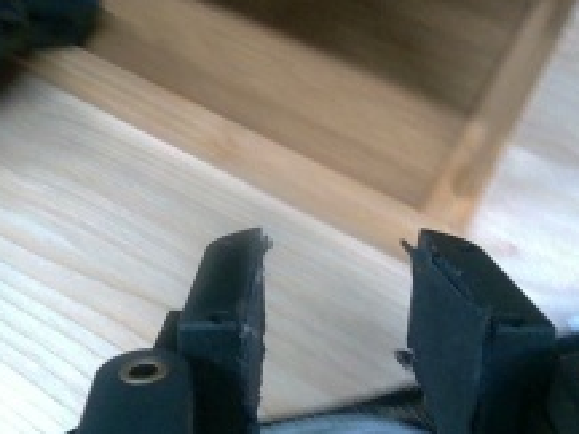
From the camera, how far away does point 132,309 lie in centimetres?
23.8

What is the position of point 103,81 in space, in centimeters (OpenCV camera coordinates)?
(-9.1, -6.6, 28.7)

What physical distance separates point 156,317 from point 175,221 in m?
0.045

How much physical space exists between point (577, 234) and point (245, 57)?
6.92 inches

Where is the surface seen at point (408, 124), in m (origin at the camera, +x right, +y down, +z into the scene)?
(0.055, -0.043, 0.275)

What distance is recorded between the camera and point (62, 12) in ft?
0.903

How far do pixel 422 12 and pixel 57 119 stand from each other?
0.190 metres

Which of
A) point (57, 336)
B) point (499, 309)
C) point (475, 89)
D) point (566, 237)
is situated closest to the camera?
point (499, 309)

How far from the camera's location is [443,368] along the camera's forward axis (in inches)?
3.39

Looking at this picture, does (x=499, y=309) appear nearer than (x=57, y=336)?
Yes

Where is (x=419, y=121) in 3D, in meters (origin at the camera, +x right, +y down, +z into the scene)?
(0.060, -0.044, 0.276)

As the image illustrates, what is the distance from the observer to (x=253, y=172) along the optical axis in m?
0.264

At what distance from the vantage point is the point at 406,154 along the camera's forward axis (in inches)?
10.53

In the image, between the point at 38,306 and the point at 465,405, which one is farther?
the point at 38,306

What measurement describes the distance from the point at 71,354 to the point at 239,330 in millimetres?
179

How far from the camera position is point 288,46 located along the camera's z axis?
297 millimetres

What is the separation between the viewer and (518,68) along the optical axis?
0.289m

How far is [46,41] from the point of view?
28.1 centimetres

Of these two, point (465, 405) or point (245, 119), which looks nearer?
point (465, 405)

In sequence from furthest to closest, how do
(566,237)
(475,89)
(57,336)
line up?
(475,89), (566,237), (57,336)

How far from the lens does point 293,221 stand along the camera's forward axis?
0.844 ft

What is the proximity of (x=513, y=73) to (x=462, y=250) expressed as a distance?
220 mm

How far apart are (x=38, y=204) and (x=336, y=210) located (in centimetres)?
13.3
